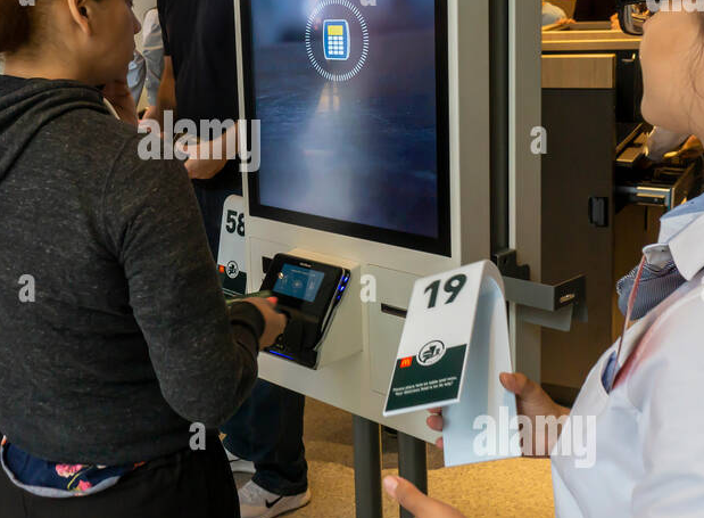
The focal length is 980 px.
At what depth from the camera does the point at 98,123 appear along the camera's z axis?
1231 millimetres

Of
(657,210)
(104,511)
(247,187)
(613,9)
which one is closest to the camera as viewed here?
(104,511)

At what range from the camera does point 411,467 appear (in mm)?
1951

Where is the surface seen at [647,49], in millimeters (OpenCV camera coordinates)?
(286, -207, 1012)

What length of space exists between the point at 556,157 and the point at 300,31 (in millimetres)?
1797

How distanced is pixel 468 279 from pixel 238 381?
1.24 ft

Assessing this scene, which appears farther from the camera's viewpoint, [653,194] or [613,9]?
[613,9]

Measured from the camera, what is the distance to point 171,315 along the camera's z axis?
1.20 metres

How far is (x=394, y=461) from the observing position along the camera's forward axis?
342 cm

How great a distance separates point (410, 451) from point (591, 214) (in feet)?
5.81

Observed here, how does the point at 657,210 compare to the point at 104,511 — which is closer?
the point at 104,511

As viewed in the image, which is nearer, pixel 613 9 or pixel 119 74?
pixel 119 74

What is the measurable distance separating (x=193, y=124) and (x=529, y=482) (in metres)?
1.60

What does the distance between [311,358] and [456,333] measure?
474 mm

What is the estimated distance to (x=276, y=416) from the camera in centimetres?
302

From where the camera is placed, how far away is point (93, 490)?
134 cm

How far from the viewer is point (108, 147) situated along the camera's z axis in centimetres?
120

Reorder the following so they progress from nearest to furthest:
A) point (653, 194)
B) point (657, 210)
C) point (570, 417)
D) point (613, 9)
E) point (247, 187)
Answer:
point (570, 417) < point (247, 187) < point (653, 194) < point (657, 210) < point (613, 9)

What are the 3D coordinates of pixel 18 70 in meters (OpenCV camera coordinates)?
(-0.46, -0.26, 1.29)

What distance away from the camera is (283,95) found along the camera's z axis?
1.94 m

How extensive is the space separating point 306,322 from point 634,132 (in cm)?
213

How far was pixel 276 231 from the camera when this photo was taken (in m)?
2.07

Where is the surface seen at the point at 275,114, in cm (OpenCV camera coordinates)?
(-15, -29, 197)
